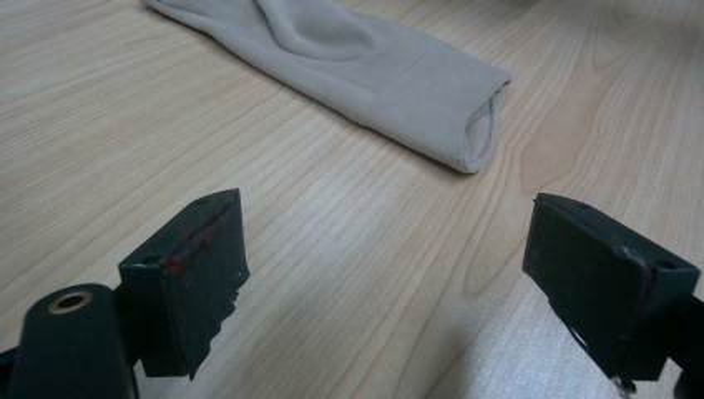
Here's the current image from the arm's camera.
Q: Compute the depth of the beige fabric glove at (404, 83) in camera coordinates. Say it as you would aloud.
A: Twenty centimetres
